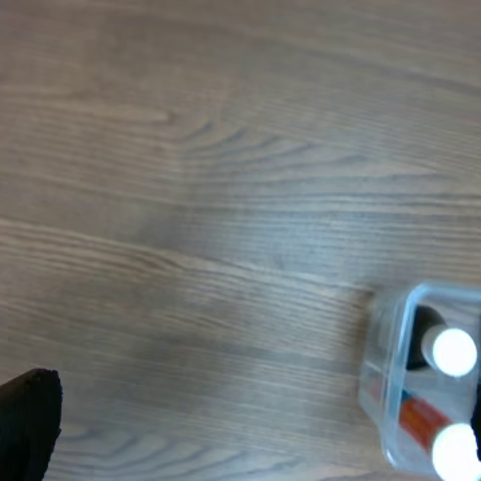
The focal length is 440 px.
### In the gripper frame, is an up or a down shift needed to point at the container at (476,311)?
down

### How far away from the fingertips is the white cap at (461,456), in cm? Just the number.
22.0

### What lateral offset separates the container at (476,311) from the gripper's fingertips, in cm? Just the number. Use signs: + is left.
-19.8

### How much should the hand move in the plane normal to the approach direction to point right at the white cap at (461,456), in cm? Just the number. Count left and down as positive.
[-11.7, 15.5]

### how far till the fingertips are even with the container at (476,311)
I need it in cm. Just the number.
26.7

